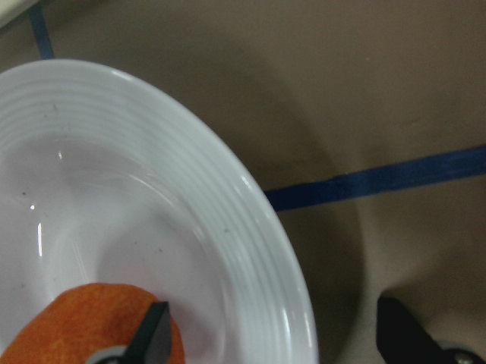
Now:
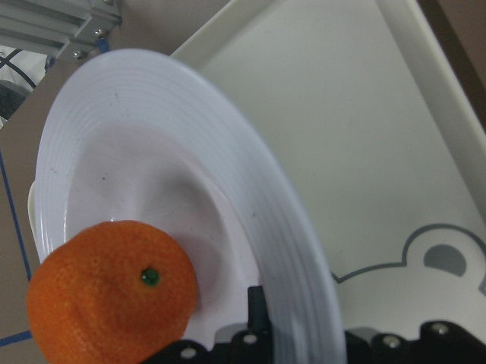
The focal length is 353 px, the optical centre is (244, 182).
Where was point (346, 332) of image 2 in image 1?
on the gripper
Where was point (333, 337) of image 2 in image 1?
moved
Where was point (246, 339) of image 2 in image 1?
on the gripper
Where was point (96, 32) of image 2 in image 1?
out of view
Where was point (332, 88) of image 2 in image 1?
out of view
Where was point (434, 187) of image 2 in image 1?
out of view
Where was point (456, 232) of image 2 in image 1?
out of view
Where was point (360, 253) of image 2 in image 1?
out of view
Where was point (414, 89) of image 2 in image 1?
out of view
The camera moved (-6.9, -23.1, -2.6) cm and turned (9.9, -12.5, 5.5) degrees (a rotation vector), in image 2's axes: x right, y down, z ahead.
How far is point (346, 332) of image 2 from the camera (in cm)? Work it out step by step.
Match in image 1: it moves with the camera, so can't triangulate
Depth ≈ 11.4 cm
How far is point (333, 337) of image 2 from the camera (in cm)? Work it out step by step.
Match in image 1: it moved, so can't triangulate
Depth ≈ 10.6 cm
